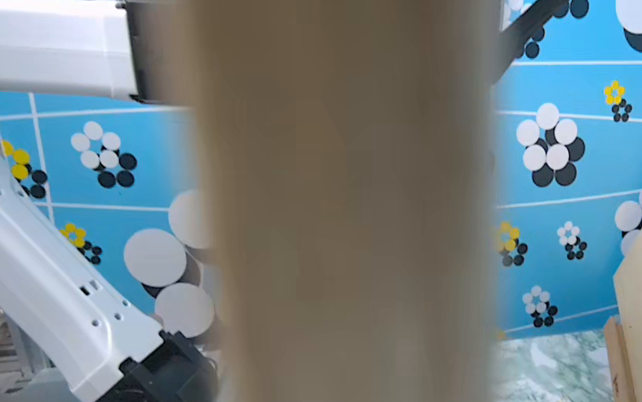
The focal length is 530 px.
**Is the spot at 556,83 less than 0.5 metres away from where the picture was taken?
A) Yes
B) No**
B

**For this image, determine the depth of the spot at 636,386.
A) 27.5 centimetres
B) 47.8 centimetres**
B

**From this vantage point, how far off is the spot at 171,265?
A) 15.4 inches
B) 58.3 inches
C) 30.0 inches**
C

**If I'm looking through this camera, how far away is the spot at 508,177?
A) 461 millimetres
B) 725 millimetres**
B

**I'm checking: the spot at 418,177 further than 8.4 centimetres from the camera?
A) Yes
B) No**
B

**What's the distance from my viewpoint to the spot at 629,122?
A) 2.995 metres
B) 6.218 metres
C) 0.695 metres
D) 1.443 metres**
C

